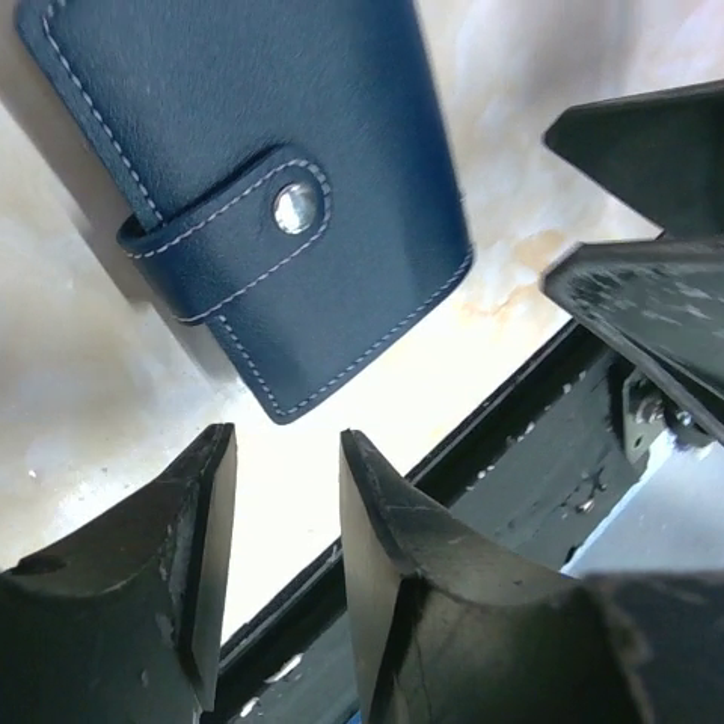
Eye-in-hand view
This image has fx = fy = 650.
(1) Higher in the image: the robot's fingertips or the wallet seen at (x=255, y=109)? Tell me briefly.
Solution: The wallet seen at (x=255, y=109) is higher in the image.
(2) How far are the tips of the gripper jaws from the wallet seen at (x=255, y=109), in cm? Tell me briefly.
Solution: 7.2 cm away.
